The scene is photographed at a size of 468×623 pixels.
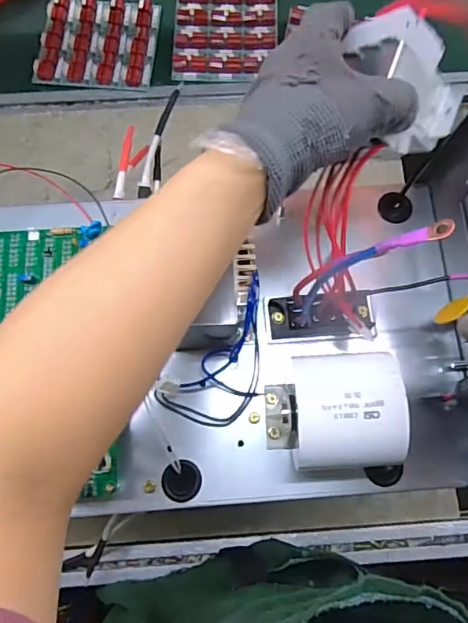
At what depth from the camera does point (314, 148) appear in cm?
25.0

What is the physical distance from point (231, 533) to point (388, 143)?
19.18 inches

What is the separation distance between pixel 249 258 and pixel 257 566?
273 mm

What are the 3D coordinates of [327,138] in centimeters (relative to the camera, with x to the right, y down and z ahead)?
(4.8, -8.9, 24.9)

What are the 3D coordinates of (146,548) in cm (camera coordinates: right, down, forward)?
(-10.7, 29.1, 62.1)

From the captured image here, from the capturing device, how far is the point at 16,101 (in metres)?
0.774

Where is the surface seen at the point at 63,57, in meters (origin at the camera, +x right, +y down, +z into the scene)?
(-0.266, -0.397, 0.770)

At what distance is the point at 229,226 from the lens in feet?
0.803

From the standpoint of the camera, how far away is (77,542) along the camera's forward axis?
0.577 meters

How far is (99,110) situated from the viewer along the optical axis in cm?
76.1

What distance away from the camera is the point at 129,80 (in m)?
0.761

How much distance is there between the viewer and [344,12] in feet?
1.001

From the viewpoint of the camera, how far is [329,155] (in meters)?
0.258

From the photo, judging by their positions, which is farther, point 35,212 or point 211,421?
point 35,212

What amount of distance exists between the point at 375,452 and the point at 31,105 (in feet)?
2.421

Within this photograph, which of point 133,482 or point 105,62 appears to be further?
point 105,62

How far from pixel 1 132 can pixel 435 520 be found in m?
0.816

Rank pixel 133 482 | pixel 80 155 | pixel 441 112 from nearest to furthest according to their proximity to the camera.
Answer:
pixel 441 112
pixel 133 482
pixel 80 155

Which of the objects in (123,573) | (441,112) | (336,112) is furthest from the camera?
(123,573)

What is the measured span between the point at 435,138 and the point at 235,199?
161mm

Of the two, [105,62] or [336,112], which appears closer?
[336,112]

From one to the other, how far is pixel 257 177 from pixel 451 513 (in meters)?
0.545

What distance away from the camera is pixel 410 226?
0.439 metres
